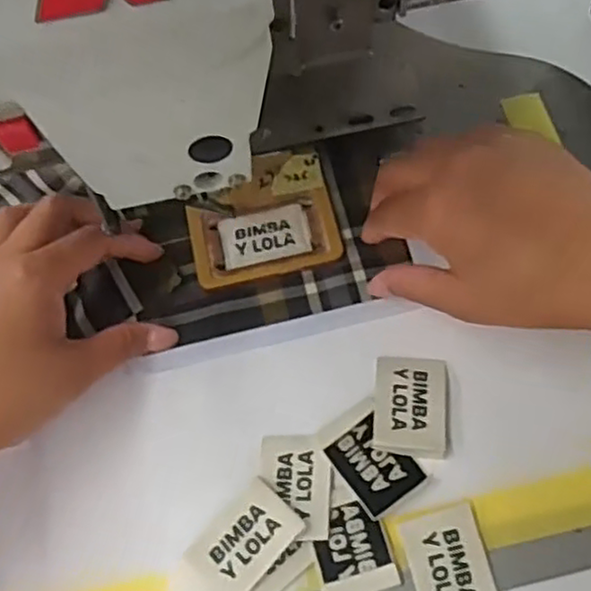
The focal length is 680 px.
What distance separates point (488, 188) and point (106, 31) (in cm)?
15.8

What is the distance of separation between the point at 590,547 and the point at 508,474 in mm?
47

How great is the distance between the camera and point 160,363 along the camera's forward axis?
360 millimetres

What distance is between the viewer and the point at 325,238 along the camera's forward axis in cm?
37.8

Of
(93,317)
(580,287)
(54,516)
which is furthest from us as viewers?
(93,317)

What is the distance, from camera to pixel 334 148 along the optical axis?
39.9 centimetres

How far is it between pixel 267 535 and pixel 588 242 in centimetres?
18.9

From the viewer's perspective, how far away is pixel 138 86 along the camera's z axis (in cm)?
24.2

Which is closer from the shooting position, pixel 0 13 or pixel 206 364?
pixel 0 13

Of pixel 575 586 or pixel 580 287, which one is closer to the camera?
pixel 580 287

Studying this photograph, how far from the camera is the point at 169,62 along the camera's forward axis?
233 millimetres

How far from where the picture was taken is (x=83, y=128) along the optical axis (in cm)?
25.6

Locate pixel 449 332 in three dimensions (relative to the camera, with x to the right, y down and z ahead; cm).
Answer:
(8.0, 1.9, 35.2)

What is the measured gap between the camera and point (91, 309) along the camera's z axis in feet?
1.23

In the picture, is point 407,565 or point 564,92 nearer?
point 407,565

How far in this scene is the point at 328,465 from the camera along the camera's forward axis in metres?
0.33

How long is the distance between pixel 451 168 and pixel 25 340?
0.20 metres

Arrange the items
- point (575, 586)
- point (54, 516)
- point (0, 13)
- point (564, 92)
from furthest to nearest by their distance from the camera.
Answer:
1. point (564, 92)
2. point (54, 516)
3. point (575, 586)
4. point (0, 13)

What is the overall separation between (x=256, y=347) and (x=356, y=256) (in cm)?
7.4

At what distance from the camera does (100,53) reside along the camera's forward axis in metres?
0.22

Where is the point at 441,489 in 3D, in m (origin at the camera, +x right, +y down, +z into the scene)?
(0.069, 0.091, 0.317)

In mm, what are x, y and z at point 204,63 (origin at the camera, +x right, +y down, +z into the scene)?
(-31, -80, 237)

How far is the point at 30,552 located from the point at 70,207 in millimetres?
167
